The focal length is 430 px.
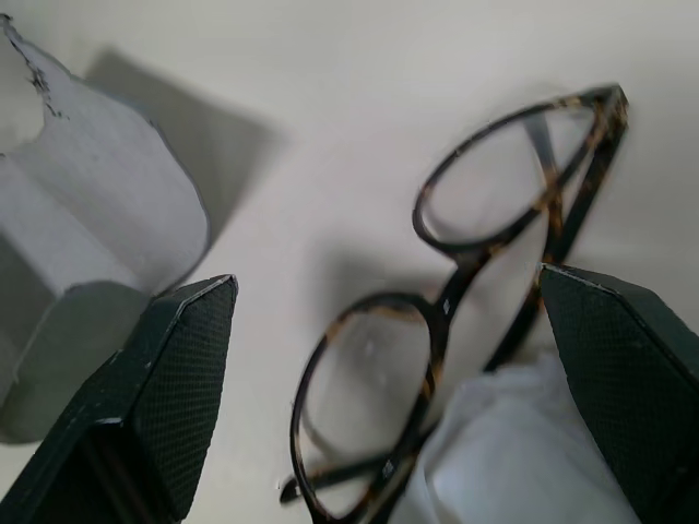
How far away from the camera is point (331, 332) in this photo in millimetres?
132

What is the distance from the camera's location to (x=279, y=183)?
16.0cm

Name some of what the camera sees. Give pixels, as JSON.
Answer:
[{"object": "glasses", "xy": [439, 324]}]

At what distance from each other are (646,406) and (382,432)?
66 mm

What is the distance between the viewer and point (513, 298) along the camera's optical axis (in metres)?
0.115

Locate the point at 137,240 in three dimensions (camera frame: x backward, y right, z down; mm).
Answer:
(-174, -84, -8)

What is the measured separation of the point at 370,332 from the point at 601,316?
0.066 metres

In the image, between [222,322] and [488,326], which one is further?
[488,326]

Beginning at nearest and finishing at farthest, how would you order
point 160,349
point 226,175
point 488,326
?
point 160,349 → point 488,326 → point 226,175

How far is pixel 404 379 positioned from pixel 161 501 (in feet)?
0.233

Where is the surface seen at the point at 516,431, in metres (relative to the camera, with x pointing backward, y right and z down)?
(-0.094, 0.037, 0.038)

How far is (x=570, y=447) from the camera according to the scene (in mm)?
85

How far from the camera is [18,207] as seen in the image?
0.215 meters

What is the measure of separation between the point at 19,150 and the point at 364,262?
22.0 cm

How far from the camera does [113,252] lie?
0.177 metres

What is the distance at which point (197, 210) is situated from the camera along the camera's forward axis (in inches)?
6.64

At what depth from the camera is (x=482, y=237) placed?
125mm

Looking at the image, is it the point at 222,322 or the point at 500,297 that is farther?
the point at 500,297
